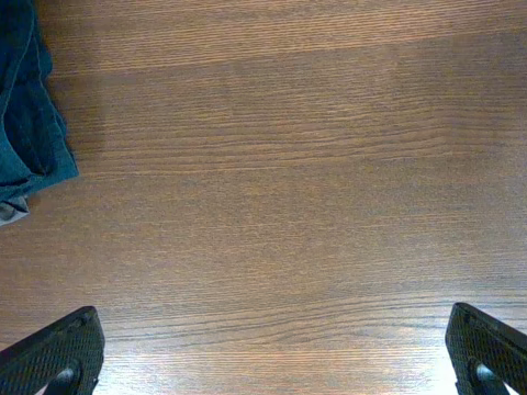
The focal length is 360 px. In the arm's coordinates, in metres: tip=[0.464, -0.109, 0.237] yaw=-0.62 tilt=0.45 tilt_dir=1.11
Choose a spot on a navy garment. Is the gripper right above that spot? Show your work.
Navy garment: pixel (7, 158)
Spot straight below the gripper: (295, 230)
Gap right in the picture ~ -0.238 m
Gap up in the picture ~ 0.063 m
Picture right, in the arm's axes = (cos(yaw), sin(yaw)) = (cos(-0.62), sin(-0.62)) = (0.814, -0.581)
Picture up, in the arm's axes = (-sin(yaw), cos(yaw)) = (0.581, 0.814)
Move = gap right * picture right + gap up * picture up = -0.238 * (0.814, -0.581) + 0.063 * (0.581, 0.814) = (-0.157, 0.190) m
New position = tip + move = (0.464, -0.109) + (-0.157, 0.190) = (0.307, 0.081) m
Length of the move = sqrt((-0.157)**2 + 0.190**2) = 0.246 m
Lined up (within 0.02 m)? 0.246 >= 0.02, so no
